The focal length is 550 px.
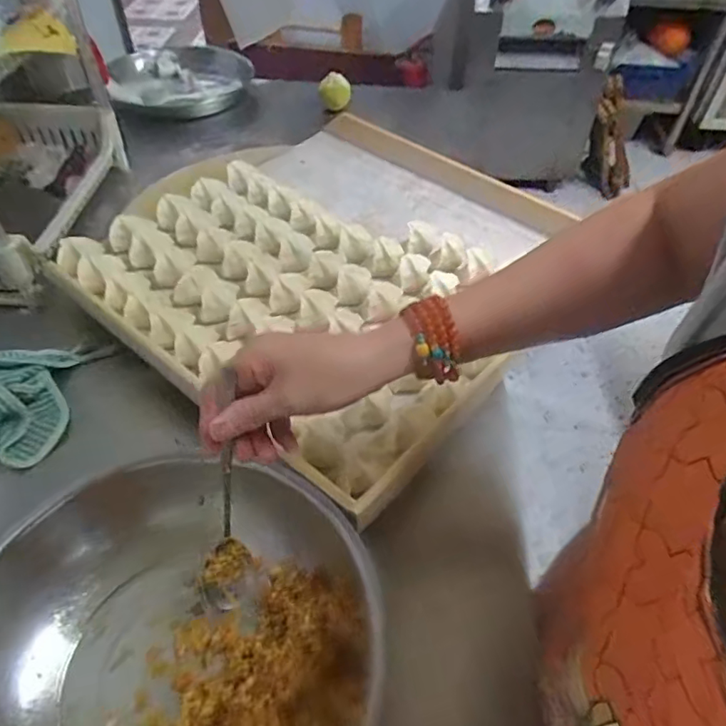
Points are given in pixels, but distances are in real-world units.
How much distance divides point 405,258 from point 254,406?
13.42 inches

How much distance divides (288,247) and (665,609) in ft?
1.801

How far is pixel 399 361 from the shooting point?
0.355 meters

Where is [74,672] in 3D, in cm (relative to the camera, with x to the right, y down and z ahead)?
(-21.5, 23.0, 41.2)

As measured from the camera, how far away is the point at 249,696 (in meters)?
0.369

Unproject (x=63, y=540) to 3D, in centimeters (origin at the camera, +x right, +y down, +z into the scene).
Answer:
(-23.3, 13.9, 43.0)

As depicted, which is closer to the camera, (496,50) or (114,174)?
(114,174)

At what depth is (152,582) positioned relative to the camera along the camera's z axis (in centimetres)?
46.1

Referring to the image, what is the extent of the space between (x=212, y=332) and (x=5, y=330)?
0.302 meters

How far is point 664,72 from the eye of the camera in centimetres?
238.4

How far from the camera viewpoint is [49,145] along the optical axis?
34.01 inches

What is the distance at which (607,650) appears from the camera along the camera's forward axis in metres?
0.238

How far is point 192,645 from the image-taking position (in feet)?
1.398

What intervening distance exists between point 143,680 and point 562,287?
41.1 centimetres

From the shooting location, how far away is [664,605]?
8.56 inches

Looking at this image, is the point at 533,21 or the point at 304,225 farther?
the point at 533,21

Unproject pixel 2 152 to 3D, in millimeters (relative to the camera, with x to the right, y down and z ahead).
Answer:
(-501, -293, 769)

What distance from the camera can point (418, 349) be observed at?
352 mm

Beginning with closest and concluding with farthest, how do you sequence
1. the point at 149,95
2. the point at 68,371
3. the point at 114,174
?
the point at 68,371 → the point at 114,174 → the point at 149,95

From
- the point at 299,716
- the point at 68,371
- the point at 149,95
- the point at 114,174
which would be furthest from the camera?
the point at 149,95

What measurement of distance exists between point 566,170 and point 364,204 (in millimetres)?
1931

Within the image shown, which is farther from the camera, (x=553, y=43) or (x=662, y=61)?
(x=662, y=61)

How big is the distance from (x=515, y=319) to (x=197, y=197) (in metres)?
0.524
